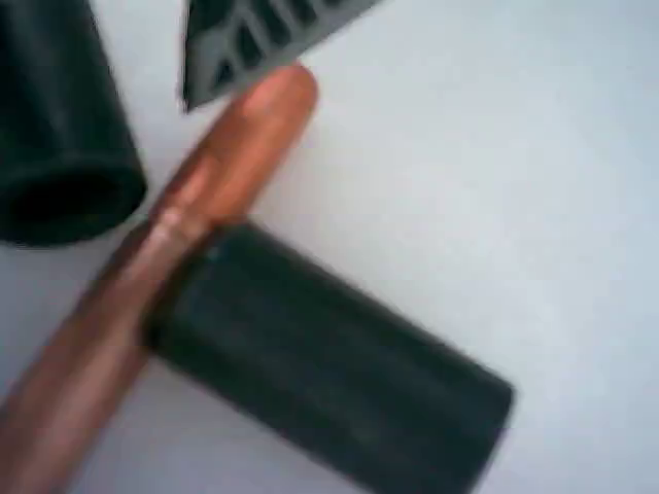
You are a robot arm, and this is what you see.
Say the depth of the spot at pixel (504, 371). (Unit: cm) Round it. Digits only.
17

